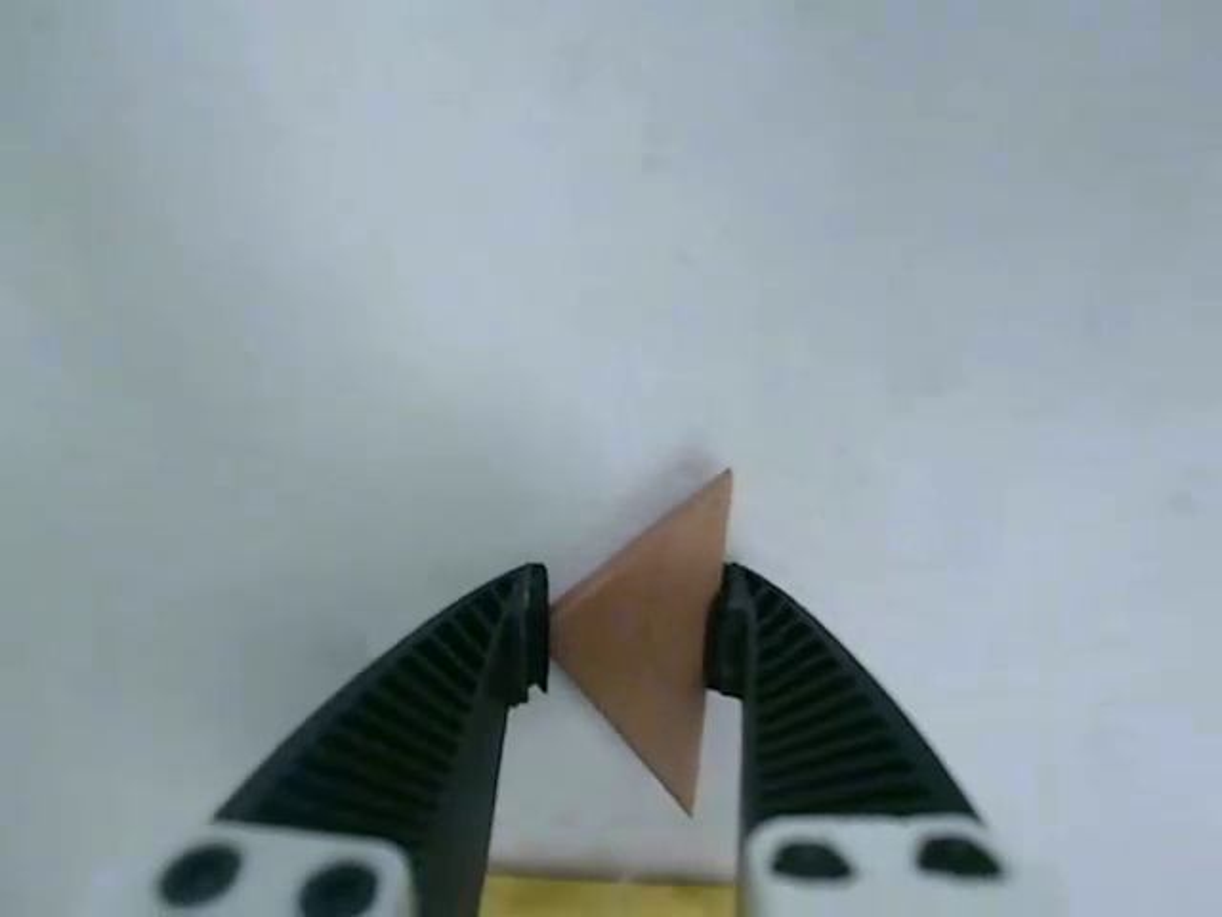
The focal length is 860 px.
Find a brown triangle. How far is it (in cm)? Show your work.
Location: (631, 621)
Edge pixels: (553, 623), (702, 641)
Apparent size = sqrt((702 - 553)**2 + (641 - 623)**2) = 150 px
Real size ~ 2.1 cm
Depth = focal length * real size / apparent size = 860 * 2.1 / 150 = 12.0 cm
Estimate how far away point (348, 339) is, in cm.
11.3
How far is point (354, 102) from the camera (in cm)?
10.6
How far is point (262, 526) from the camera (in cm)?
11.9
